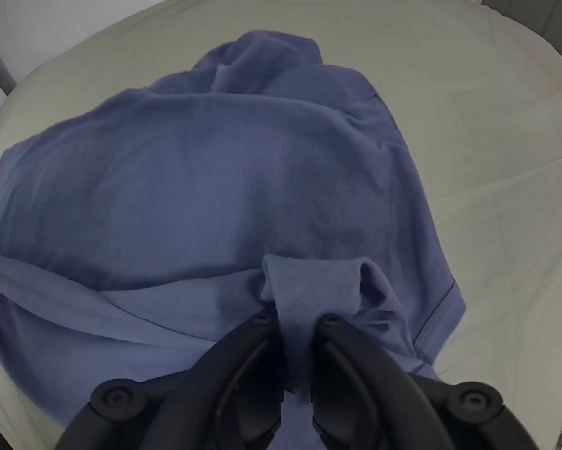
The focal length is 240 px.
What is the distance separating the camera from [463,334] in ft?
0.371

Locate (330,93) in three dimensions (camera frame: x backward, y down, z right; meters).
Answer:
(-0.158, -0.098, 0.036)

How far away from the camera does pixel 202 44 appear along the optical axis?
25.7 centimetres

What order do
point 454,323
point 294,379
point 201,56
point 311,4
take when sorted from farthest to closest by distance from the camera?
point 311,4 > point 201,56 > point 454,323 > point 294,379

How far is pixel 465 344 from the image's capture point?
0.111 metres

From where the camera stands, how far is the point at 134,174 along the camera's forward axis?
159 mm

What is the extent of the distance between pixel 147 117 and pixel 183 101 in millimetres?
38

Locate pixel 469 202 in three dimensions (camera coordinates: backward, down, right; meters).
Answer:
(-0.140, -0.013, 0.140)

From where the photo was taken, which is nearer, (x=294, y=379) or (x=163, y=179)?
(x=294, y=379)

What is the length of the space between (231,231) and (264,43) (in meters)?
0.162

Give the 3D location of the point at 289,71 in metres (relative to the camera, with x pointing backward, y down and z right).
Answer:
(-0.169, -0.126, 0.005)

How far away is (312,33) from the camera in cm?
23.7

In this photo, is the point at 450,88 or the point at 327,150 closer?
the point at 327,150

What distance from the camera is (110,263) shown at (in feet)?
0.476

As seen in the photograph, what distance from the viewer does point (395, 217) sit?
0.137 meters

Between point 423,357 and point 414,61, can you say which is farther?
point 414,61

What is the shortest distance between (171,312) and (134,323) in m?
0.033

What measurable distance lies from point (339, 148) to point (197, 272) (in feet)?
0.384

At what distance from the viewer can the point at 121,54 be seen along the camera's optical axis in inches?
11.81

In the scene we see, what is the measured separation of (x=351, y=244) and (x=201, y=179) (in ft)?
0.341

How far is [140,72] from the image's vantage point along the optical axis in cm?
25.0

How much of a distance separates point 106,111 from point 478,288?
346 mm

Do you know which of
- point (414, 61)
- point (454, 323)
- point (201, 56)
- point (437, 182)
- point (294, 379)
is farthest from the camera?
point (201, 56)
